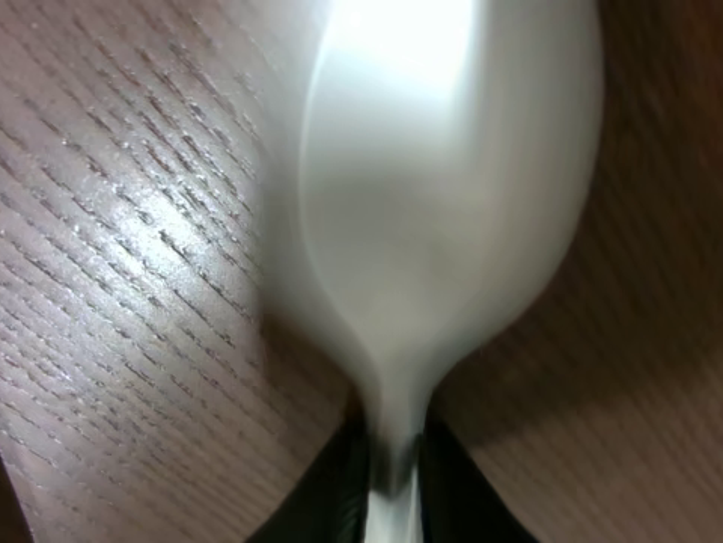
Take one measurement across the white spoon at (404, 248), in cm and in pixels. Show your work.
Physical span ≈ 4.6 cm
Edges: (275, 209), (540, 289)
Span in the image = √((540 - 275)² + (289 - 209)²) = 277 px
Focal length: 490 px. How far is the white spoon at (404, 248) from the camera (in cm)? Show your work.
Depth = focal length × physical span / span in the image = 490 × 4.6 / 277 = 8.1 cm
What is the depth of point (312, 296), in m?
0.08
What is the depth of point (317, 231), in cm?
7.7
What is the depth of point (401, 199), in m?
0.08
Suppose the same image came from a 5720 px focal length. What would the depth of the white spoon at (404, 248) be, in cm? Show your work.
Depth = focal length × physical span / span in the image = 5720 × 4.6 / 277 = 95.0 cm
